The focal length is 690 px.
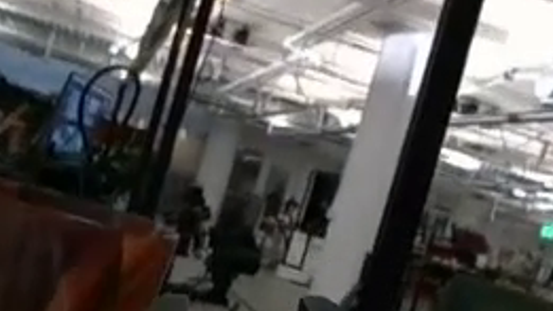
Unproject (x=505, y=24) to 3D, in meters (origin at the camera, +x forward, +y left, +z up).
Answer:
(5.181, -1.593, 0.918)

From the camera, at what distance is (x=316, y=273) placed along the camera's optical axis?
5.688 metres

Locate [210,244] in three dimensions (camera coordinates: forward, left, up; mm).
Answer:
(2083, 206, -273)

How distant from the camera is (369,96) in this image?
18.607 ft

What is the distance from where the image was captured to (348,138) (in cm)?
601.8

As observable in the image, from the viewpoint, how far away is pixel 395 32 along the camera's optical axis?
5.805 meters

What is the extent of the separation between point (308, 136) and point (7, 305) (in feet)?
18.990

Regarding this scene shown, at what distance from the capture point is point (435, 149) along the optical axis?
812 mm

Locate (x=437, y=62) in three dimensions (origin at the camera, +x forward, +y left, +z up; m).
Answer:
(0.813, -0.177, 0.103)

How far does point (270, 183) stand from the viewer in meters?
5.922

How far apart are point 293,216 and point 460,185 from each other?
1445 mm

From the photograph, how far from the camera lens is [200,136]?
5928mm

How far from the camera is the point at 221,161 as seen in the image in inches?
233.01

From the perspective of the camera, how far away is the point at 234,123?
5.957 meters
